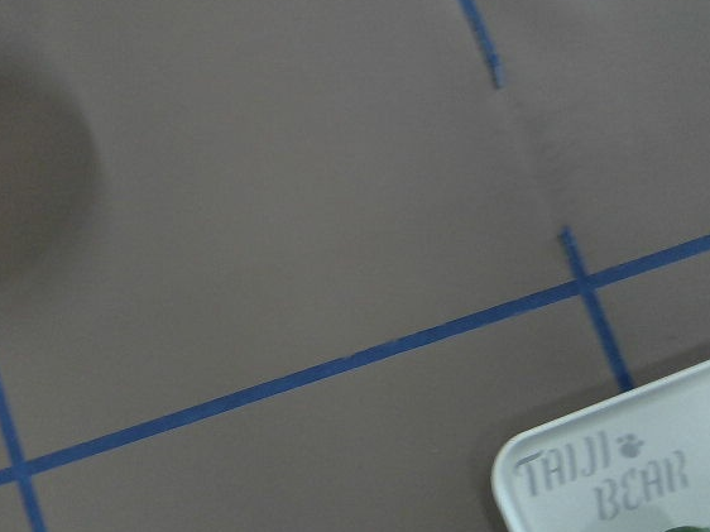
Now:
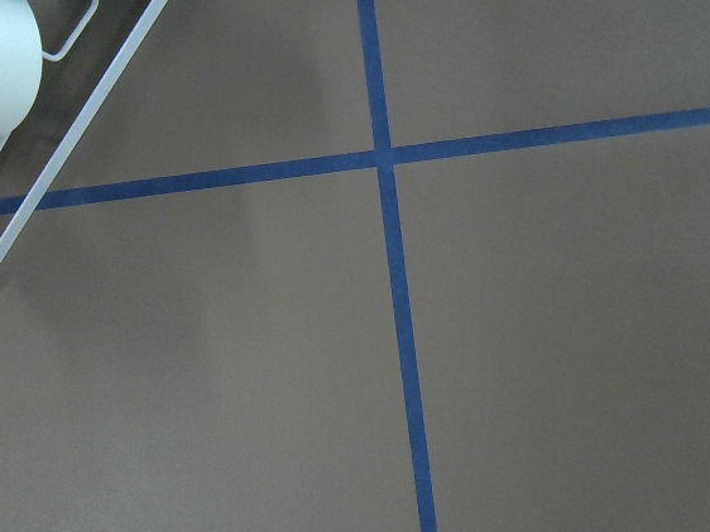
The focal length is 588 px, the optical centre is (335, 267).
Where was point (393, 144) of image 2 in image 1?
[26, 459]
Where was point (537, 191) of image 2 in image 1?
[154, 476]
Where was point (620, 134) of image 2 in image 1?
[216, 413]
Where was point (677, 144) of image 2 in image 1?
[266, 412]
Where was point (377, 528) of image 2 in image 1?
out of view
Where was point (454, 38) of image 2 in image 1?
[61, 359]
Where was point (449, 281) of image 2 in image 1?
out of view
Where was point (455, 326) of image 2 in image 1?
out of view
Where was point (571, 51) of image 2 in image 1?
[161, 350]
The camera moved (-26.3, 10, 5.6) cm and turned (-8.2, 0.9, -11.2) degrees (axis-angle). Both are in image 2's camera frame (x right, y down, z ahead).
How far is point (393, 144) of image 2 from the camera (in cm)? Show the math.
Same point in image 1: (26, 459)
Lens distortion: small
Corrected for the turn = (26, 459) rotated by (8.2, -0.9, 11.2) degrees = (0, 309)
Disparity in x = 0 - 393 = -393 px
Pixels from centre = 0 - 335 = -335 px
Depth = (focal length · move right - pixels from centre · move ahead) / disparity = (588 · (-26.3) - (-335) · 5.6) / (-393) = (-15464.4 - (-1876)) / (-393) = -13588.4 / (-393) = 34.6 cm
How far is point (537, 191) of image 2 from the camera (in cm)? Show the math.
Same point in image 1: (154, 476)
Lens distortion: small
Corrected for the turn = (154, 476) rotated by (8.2, -0.9, 11.2) degrees = (122, 348)
Disparity in x = 122 - 537 = -415 px
Pixels from centre = 122 - 335 = -213 px
Depth = (focal length · move right - pixels from centre · move ahead) / disparity = (588 · (-26.3) - (-213) · 5.6) / (-415) = (-15464.4 - (-1192.8)) / (-415) = -14271.6 / (-415) = 34.4 cm
